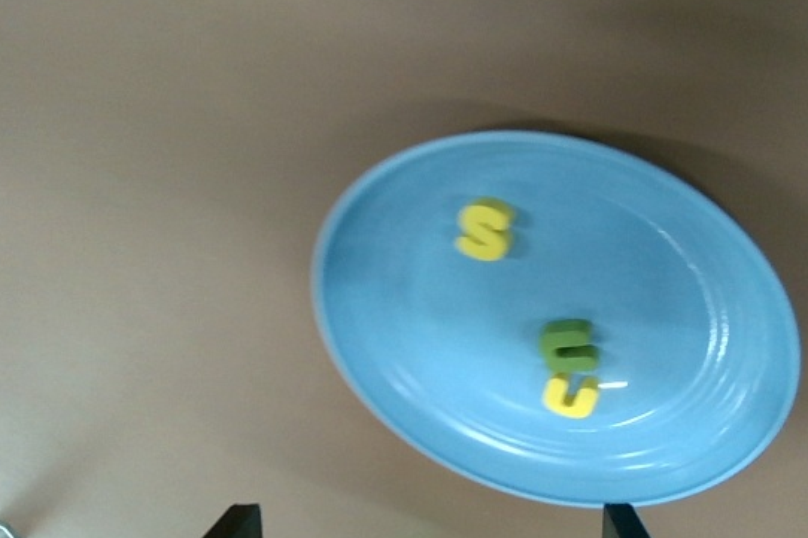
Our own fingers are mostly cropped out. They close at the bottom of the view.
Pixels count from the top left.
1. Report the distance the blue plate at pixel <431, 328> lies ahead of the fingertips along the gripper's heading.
The forward distance from the fingertips along the tool axis to the blue plate at pixel <431, 328> is 4.3 inches.
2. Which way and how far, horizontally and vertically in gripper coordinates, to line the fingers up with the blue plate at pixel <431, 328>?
To center the blue plate at pixel <431, 328> on the tool axis, the gripper moves 0.3 inches left and 1.5 inches up.
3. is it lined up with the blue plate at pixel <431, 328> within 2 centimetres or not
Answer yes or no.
no
